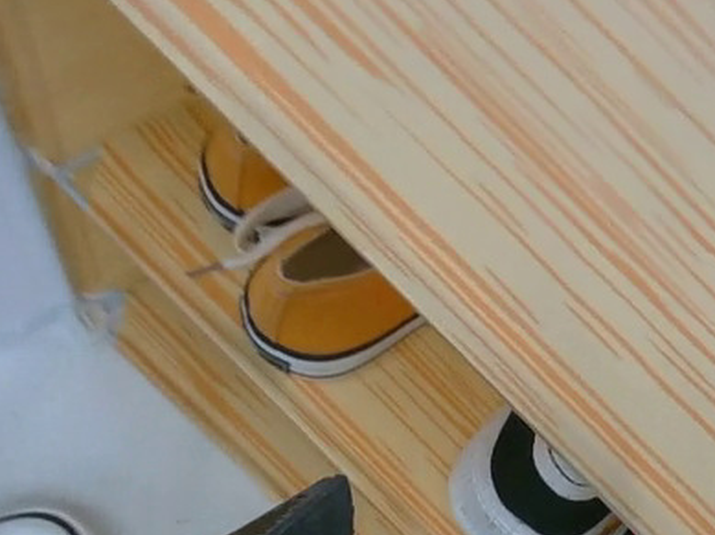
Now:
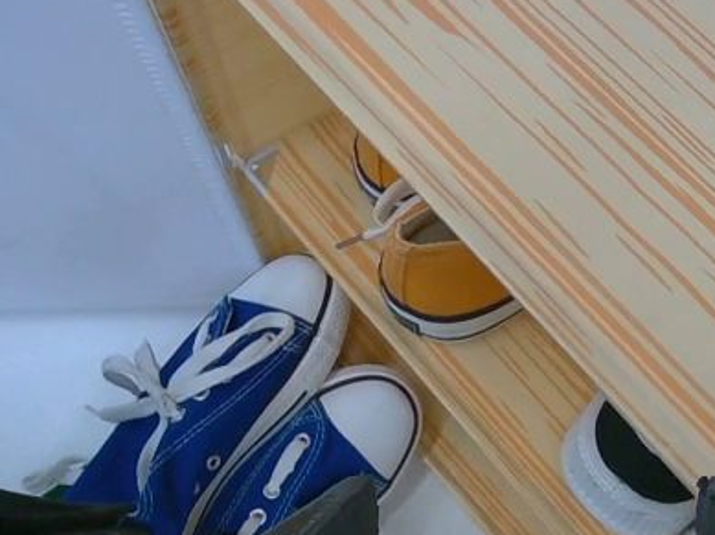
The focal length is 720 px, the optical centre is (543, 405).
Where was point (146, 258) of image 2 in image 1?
out of view
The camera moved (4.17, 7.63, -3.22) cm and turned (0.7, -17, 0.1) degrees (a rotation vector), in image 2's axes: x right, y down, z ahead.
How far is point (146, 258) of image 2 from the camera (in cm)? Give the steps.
Match in image 1: out of view, so can't triangulate
Estimated depth ≈ 45.6 cm
